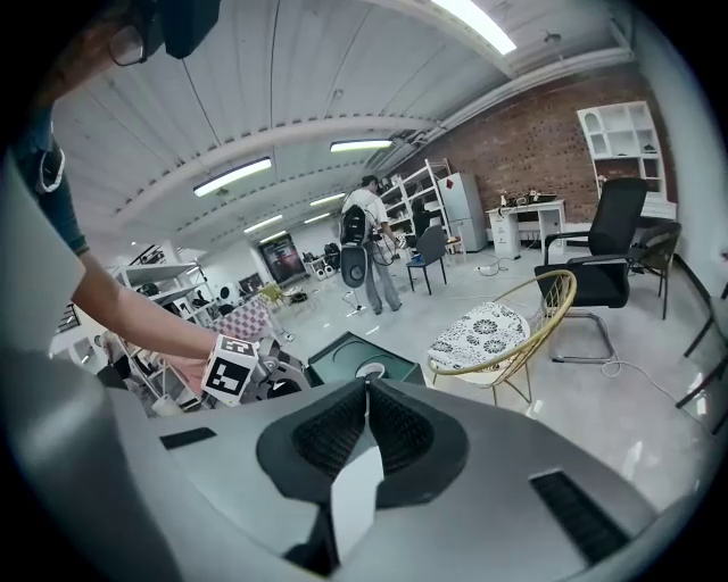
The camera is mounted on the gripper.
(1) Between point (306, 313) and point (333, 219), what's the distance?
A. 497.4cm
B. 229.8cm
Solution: A
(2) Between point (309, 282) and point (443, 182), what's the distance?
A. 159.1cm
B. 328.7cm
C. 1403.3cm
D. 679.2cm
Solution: D
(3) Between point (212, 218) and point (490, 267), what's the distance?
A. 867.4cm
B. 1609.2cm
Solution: A
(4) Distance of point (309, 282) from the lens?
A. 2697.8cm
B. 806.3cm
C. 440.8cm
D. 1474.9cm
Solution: B
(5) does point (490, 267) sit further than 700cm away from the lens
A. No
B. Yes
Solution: A
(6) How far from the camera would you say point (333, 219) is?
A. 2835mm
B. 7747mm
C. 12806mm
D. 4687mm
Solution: B
